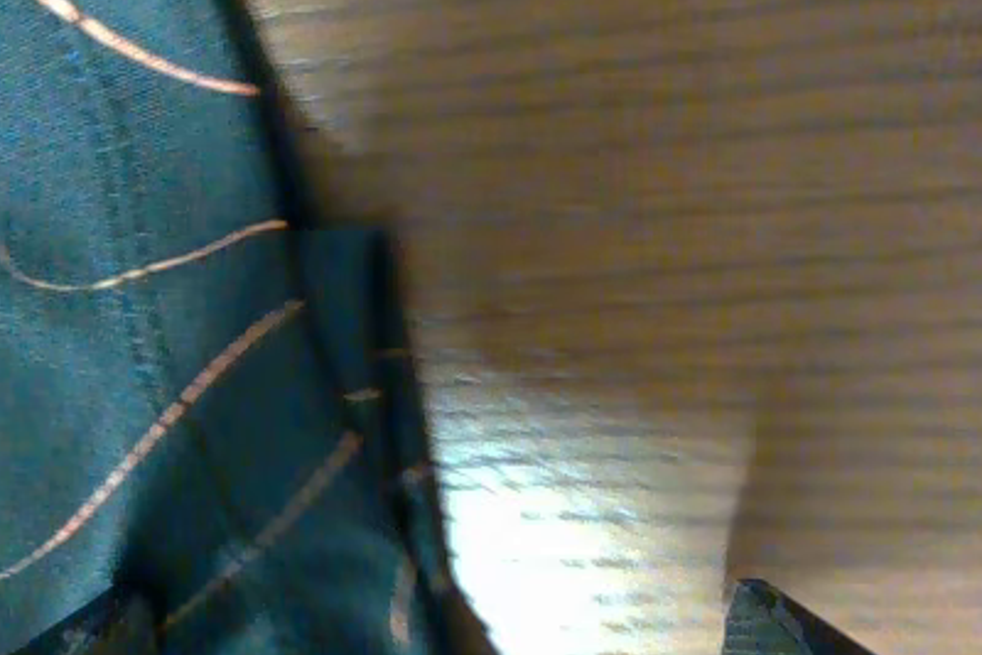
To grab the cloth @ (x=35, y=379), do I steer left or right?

Left

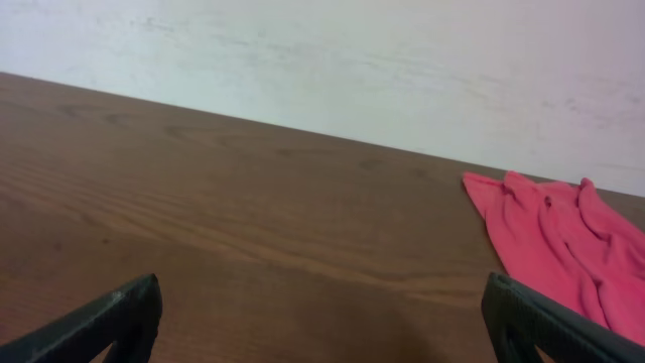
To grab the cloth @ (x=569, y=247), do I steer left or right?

Right

